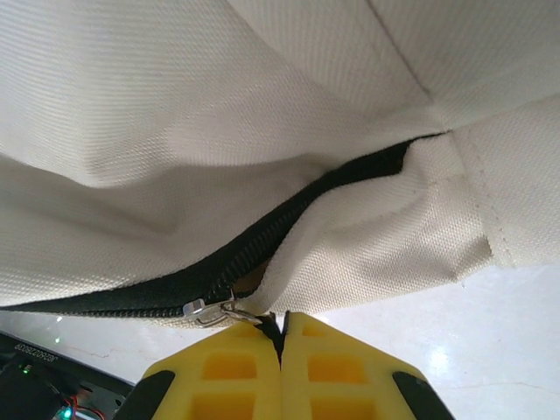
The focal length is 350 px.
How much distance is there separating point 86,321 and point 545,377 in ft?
0.95

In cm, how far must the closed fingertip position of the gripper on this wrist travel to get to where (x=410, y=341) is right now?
10.2

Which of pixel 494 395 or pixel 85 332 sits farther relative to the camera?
pixel 85 332

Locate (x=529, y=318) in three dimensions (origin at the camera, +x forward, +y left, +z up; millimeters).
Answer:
(141, -104, -45)

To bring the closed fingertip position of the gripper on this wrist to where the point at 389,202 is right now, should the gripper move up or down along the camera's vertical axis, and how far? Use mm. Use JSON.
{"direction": "up", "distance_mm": 36}

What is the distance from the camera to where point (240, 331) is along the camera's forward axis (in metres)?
0.08

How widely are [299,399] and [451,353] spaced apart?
0.456 feet

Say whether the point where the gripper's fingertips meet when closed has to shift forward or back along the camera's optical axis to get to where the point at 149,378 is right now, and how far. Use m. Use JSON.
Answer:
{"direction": "back", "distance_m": 0.032}

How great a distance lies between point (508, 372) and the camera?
15.9 cm

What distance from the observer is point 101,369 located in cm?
29.8

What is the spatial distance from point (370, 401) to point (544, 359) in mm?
140

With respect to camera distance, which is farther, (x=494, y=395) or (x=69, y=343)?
(x=69, y=343)

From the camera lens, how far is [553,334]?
0.465 ft

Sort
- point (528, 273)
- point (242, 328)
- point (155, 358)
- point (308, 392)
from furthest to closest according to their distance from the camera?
point (155, 358), point (528, 273), point (242, 328), point (308, 392)

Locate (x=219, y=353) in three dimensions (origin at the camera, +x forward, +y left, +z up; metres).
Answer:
(0.071, 0.012, -0.030)

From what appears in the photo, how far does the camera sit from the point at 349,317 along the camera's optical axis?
172mm

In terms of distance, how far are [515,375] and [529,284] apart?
0.06 m

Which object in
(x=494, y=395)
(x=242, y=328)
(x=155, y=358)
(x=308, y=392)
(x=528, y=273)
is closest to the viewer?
(x=308, y=392)

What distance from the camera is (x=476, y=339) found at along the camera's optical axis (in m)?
0.15

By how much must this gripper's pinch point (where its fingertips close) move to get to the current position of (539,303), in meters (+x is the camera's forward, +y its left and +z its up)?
(0.042, -0.103, -0.004)

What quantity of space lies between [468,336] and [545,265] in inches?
1.89

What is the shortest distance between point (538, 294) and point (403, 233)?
0.262ft

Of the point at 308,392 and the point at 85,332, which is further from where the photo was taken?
the point at 85,332

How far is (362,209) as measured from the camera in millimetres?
100

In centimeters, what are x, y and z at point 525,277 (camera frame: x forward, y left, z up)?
(13.2, -9.6, -2.6)

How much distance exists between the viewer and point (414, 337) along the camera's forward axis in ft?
0.54

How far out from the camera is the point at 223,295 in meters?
0.09
